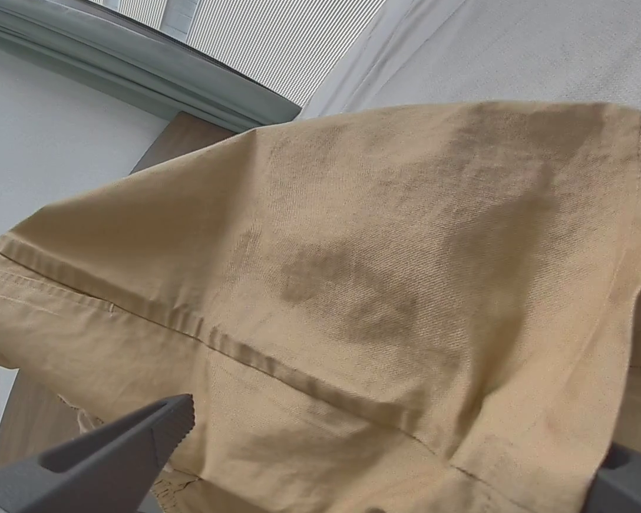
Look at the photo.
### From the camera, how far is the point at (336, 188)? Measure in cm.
13.3 centimetres.

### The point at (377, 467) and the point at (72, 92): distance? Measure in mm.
1747 millimetres.

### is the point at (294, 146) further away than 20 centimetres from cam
No.

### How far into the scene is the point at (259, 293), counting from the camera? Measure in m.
0.153 metres.

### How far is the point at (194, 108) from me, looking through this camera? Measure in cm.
121.3 centimetres.

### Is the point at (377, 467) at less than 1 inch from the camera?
No.

